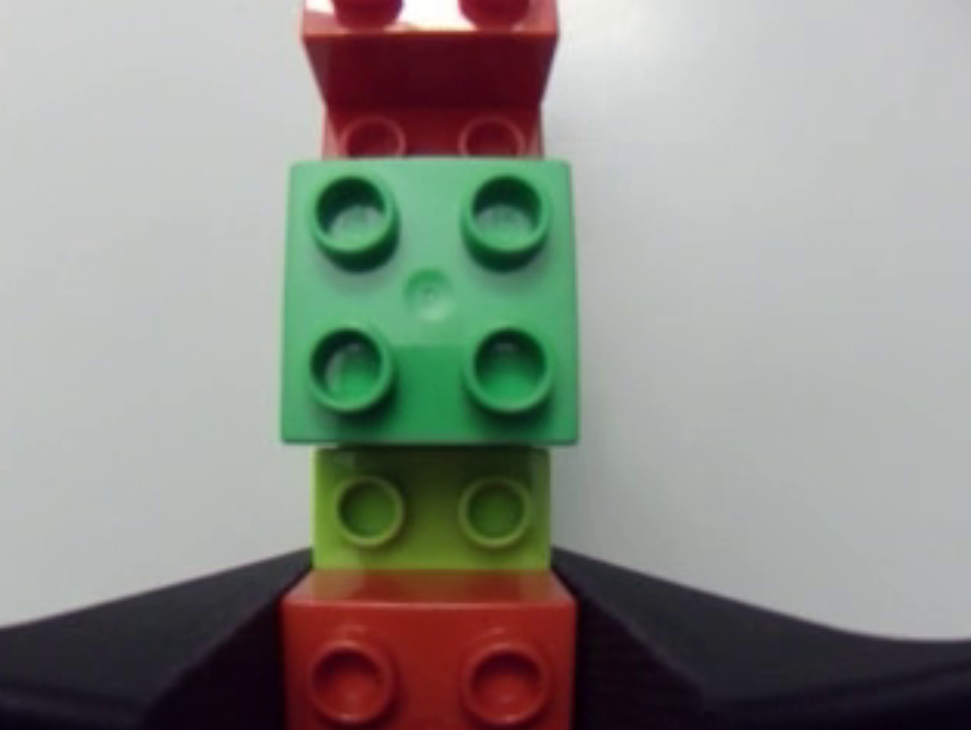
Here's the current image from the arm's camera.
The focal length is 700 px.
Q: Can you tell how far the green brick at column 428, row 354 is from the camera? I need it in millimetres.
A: about 76 mm
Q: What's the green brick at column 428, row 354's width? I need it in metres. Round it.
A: about 0.03 m
